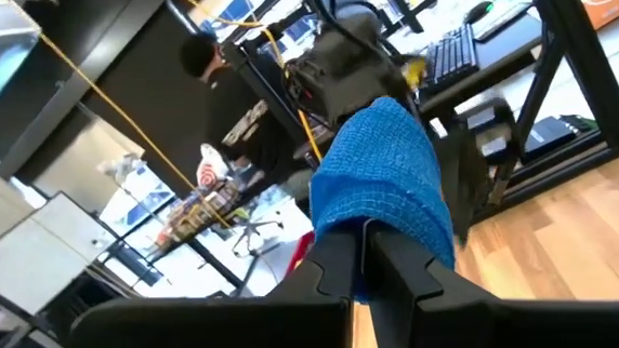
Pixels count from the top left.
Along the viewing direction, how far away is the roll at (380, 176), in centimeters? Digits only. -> 10.8
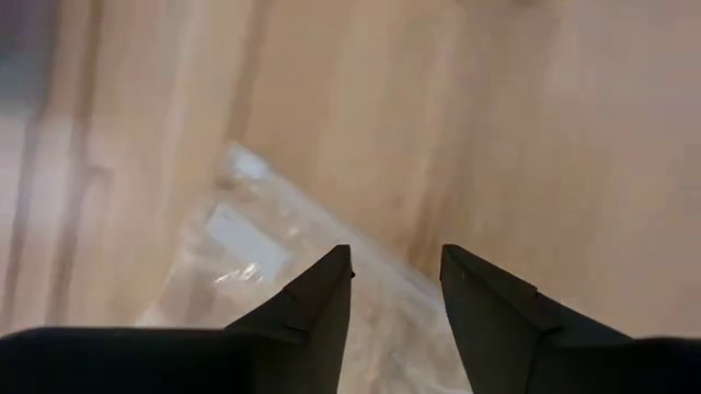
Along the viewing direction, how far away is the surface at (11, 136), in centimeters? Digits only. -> 24.4
